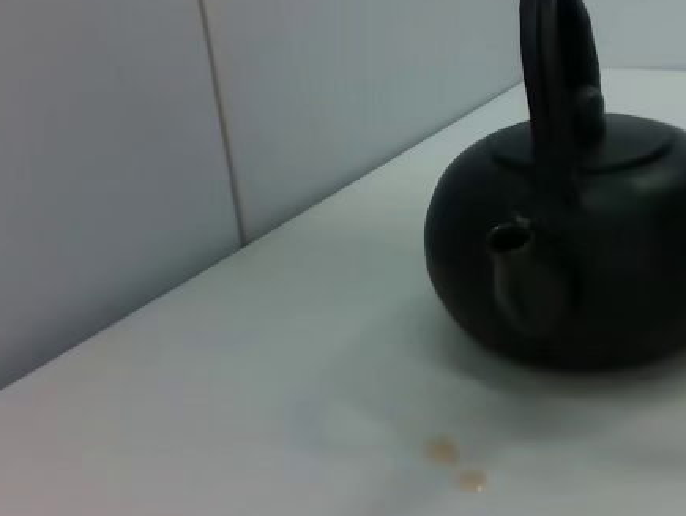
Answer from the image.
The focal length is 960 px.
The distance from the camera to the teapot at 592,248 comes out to 34.2 cm.
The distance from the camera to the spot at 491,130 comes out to 70.7 cm.
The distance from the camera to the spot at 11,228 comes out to 44.7 cm.
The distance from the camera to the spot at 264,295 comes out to 49.8 cm.
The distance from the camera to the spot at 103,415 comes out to 41.3 cm.
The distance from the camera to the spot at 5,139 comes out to 43.6 cm.
